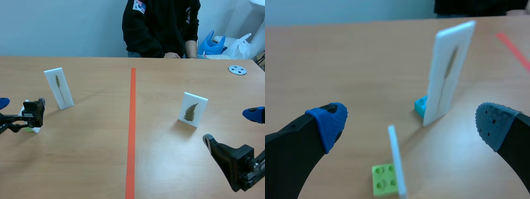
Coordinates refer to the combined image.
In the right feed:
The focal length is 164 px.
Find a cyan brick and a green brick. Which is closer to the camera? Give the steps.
Cyan brick: at (421, 106), depth ≈ 25.2 cm
Green brick: at (383, 181), depth ≈ 19.9 cm
Depths: 19.9 < 25.2
Closer: green brick
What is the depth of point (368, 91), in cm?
30.3
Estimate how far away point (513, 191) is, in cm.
19.7
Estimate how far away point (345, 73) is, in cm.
33.5
